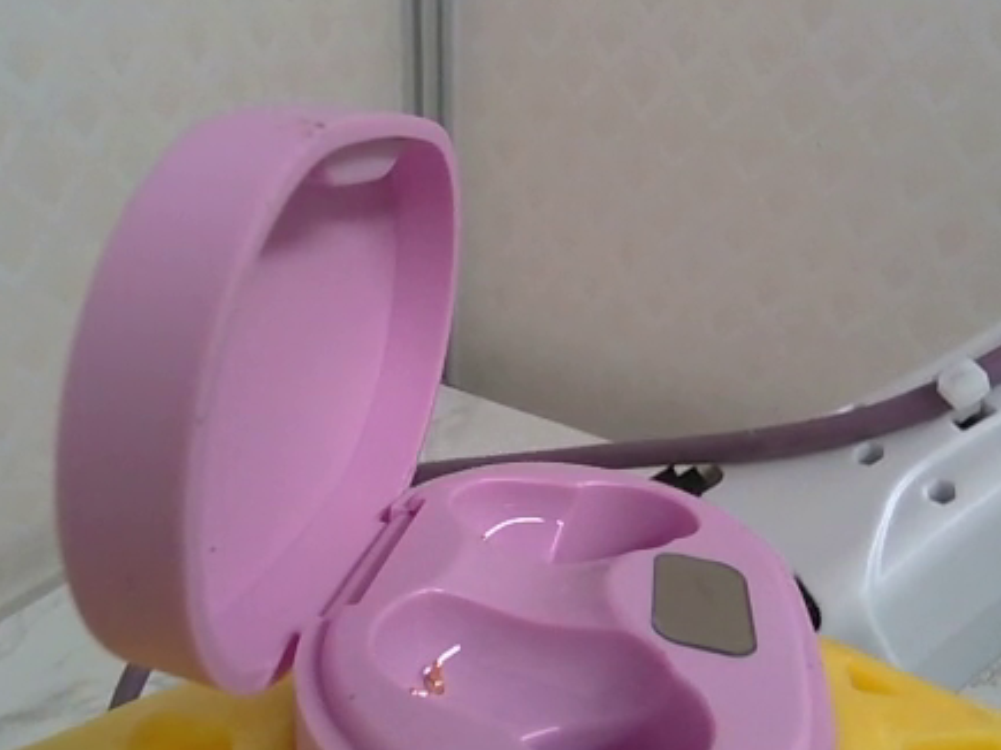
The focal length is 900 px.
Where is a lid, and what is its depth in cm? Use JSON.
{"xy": [254, 366], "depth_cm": 7.4}
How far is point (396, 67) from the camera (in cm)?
81.6
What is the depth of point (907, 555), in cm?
17.4
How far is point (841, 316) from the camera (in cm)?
74.9
